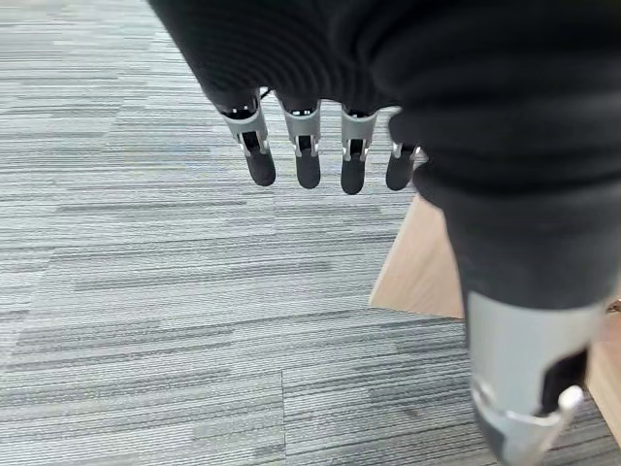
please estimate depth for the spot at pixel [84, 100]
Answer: About 89.8 centimeters.
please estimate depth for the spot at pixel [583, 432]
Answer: About 51.1 centimeters.
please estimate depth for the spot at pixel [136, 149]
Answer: About 80.6 centimeters.
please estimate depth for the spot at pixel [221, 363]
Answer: About 51.4 centimeters.
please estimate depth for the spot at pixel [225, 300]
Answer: About 58.3 centimeters.
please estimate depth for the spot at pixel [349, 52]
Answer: About 6.2 centimeters.
